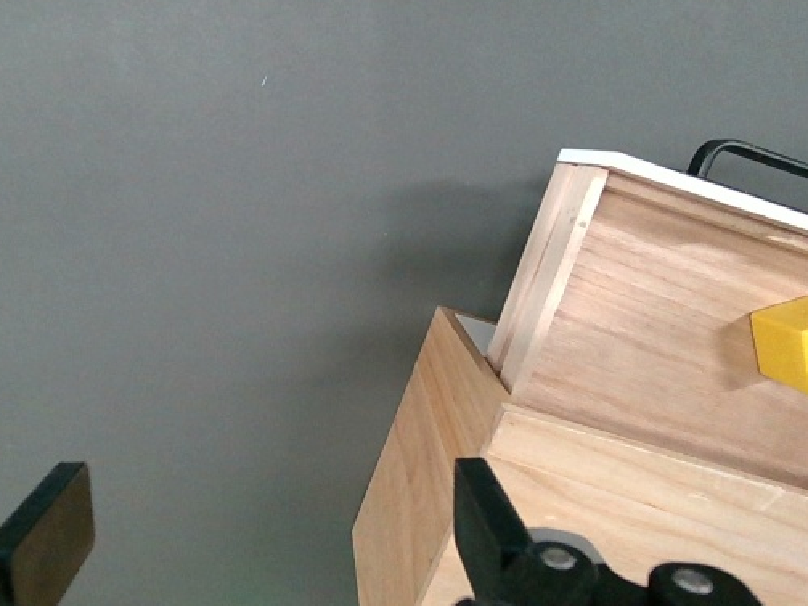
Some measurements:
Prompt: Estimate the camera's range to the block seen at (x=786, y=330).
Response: 41.6 centimeters

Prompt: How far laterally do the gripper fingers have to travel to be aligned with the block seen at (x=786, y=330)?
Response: right 32.8 centimeters

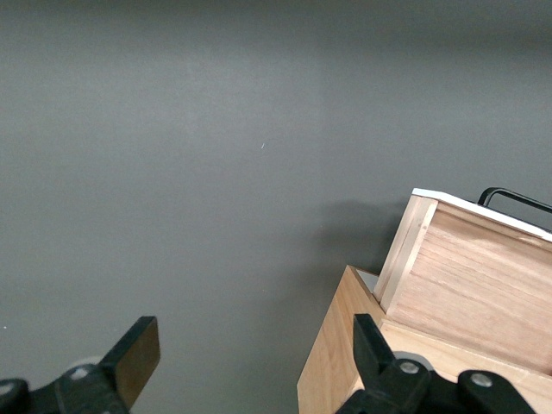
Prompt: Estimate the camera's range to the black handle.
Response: 43.3 centimeters

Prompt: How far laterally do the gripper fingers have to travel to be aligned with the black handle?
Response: right 28.3 centimeters

